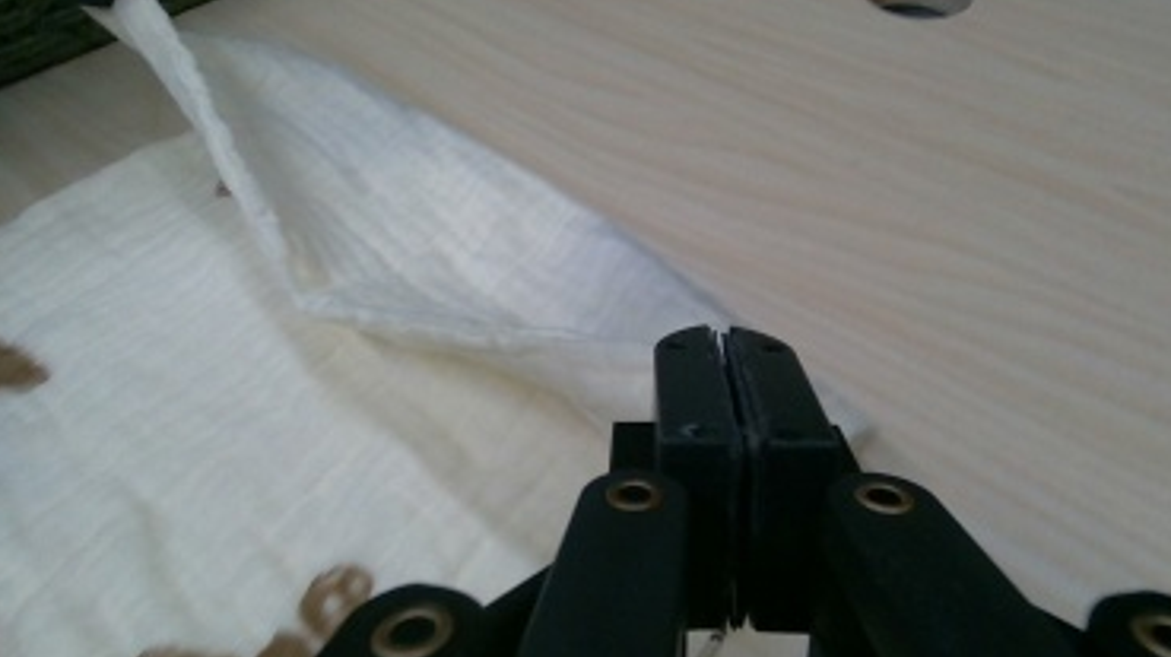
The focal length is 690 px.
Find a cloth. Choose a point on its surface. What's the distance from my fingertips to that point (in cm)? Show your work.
Where the fingertips would meet: at (704, 373), depth ≈ 11.2 cm
Cloth: at (331, 325), depth ≈ 21.8 cm
Ahead = object depth - fingertip depth = 21.8 - 11.2 = 10.6 cm
Right of the fingertips ≈ -10.9 cm
Down from the fingertips ≈ -0.9 cm
Distance = sqrt(ahead^2 + right^2 + down^2) = sqrt(10.6^2 + (-10.9)^2 + (-0.9)^2) = 15.2 cm
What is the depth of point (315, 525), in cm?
17.6
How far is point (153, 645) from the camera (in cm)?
16.1
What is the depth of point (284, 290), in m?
0.225
